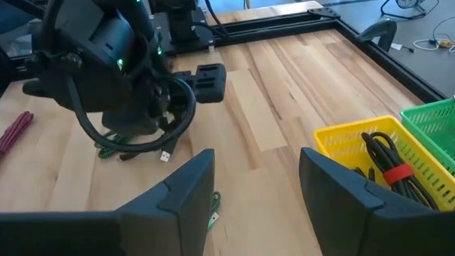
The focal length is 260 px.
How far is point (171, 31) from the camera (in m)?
0.543
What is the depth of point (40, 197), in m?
0.325
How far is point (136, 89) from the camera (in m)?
0.237
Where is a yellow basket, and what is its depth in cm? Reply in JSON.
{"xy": [340, 141], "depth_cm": 32.7}
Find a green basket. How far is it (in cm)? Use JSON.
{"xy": [433, 122], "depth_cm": 35.6}
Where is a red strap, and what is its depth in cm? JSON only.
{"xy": [402, 172], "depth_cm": 28.1}
